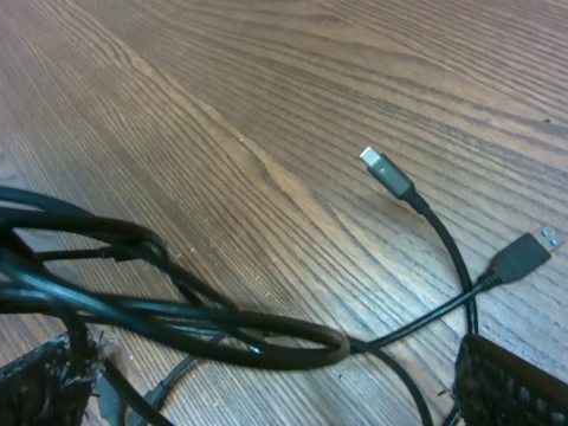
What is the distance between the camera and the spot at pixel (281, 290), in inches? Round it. The camera sees the spot at pixel (281, 290) at a depth of 9 inches.
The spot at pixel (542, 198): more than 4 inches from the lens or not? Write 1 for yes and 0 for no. 1
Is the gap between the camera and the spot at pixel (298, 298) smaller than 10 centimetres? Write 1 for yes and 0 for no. 0
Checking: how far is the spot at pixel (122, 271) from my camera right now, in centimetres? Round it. From where the picture was taken, the spot at pixel (122, 271) is about 28 centimetres away.
